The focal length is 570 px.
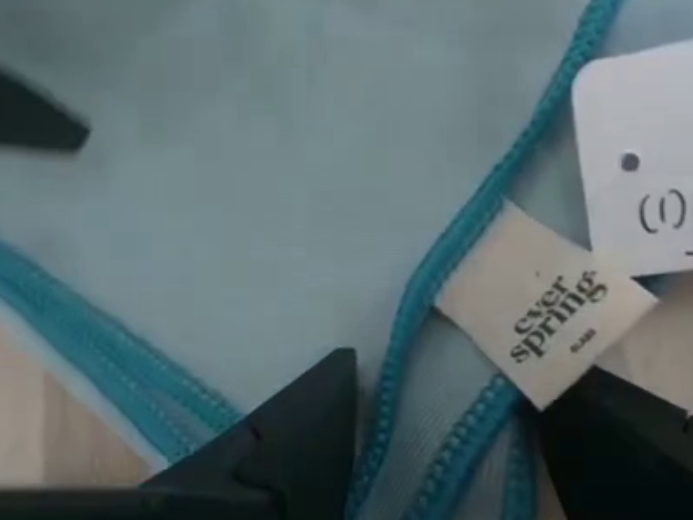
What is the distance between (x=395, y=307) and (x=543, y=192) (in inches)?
1.47

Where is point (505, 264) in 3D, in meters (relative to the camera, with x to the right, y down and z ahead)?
(0.030, 0.001, 0.103)

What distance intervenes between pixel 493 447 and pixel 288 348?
4.6cm

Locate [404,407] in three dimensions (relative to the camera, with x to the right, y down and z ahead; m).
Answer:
(0.011, 0.029, 0.109)

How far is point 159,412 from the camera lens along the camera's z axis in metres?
0.119

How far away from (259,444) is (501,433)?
53 mm

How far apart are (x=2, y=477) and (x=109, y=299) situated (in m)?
0.042

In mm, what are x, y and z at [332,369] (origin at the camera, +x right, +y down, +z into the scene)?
(-2, 18, 93)

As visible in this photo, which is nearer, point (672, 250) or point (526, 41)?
point (672, 250)

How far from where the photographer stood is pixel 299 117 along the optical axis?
0.429 feet

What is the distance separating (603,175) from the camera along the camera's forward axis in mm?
95

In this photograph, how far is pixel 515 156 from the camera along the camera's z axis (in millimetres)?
111

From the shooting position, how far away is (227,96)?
137 millimetres

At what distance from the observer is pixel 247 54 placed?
0.137m

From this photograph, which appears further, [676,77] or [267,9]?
[267,9]

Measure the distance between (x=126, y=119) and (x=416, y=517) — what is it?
0.112 meters

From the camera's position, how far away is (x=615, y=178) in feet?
0.309

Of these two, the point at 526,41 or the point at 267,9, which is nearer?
the point at 526,41

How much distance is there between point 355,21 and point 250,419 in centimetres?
9.5

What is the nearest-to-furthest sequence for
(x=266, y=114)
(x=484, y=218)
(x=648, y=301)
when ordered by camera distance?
(x=648, y=301)
(x=484, y=218)
(x=266, y=114)

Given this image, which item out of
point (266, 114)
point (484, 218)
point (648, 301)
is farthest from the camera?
point (266, 114)

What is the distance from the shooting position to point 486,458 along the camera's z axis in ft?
0.336

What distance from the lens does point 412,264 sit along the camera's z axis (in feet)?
0.380
